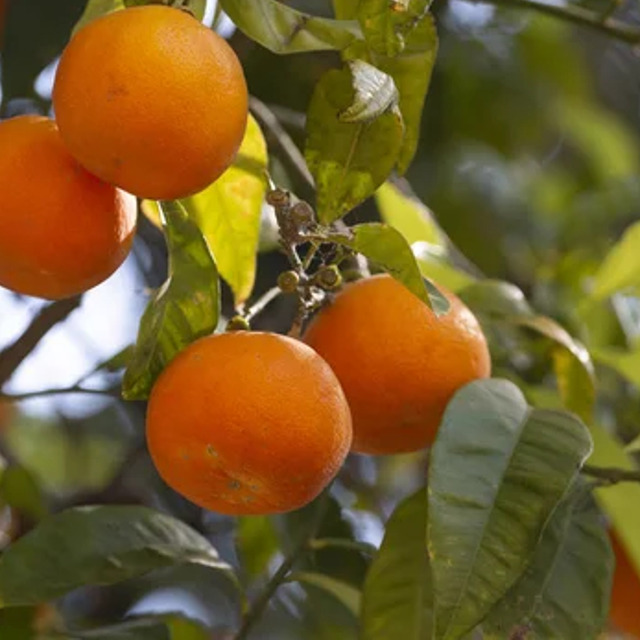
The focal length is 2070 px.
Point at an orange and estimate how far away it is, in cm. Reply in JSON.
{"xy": [248, 423], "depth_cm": 71.2}
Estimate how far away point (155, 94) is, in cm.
70.0
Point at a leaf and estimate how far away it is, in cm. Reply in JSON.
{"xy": [93, 554], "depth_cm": 81.1}
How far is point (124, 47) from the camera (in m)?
0.70
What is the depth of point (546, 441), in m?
0.75
